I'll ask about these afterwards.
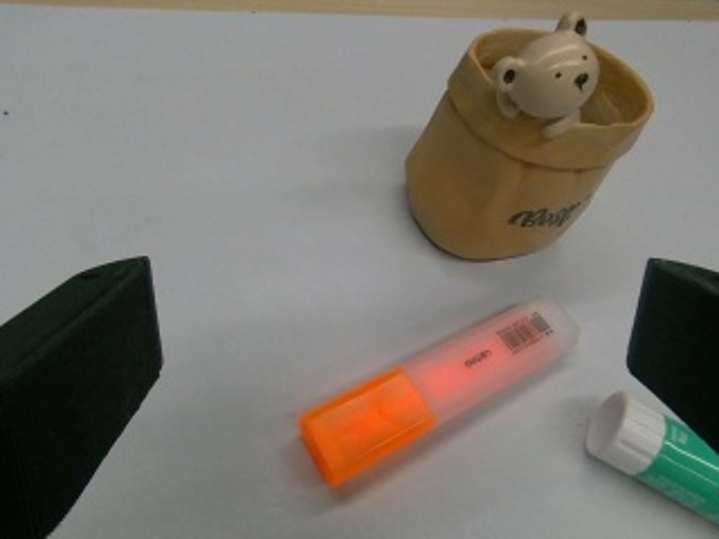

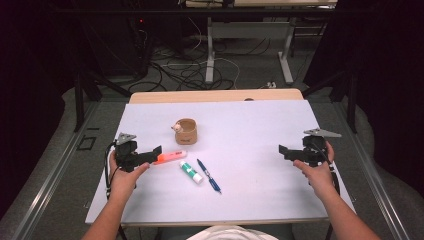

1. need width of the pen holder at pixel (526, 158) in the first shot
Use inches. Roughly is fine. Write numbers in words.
Four inches.
